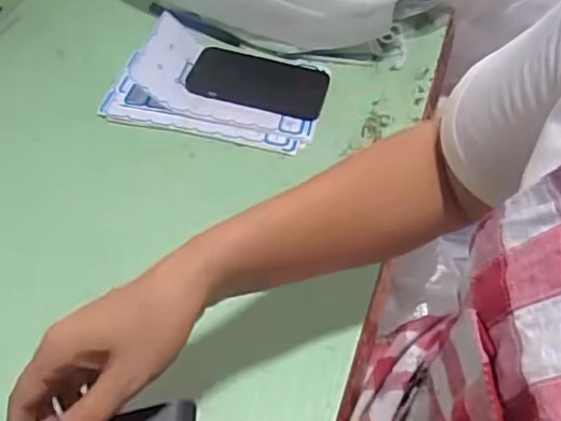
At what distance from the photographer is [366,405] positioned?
19.13 inches

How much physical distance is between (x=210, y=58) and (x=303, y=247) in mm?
355

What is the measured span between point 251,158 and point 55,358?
308 mm

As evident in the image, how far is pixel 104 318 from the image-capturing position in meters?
0.358

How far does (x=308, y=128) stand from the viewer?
0.642m

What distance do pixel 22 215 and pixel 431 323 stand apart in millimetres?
363

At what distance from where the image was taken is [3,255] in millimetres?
530

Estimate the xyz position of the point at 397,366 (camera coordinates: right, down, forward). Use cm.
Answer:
(8.6, 11.4, 49.5)

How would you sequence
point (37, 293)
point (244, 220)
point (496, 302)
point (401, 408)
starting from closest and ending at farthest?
point (496, 302)
point (244, 220)
point (401, 408)
point (37, 293)

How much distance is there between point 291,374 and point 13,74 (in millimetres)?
441

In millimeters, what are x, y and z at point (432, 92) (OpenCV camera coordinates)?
(165, -131, 691)

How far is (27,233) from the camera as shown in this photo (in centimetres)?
54.7

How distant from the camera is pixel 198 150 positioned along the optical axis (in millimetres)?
616

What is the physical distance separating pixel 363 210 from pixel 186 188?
234 mm

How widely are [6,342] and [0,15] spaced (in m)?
0.446

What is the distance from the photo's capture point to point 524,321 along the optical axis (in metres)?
0.246

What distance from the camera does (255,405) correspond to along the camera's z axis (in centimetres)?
47.9

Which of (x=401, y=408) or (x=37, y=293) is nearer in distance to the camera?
(x=401, y=408)

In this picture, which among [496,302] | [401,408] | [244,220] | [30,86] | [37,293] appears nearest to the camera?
[496,302]

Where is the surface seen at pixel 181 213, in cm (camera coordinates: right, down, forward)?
(-9.2, 0.2, 58.6)

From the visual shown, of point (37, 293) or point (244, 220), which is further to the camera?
point (37, 293)

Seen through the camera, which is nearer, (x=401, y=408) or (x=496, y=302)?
(x=496, y=302)

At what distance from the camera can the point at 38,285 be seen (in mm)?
525
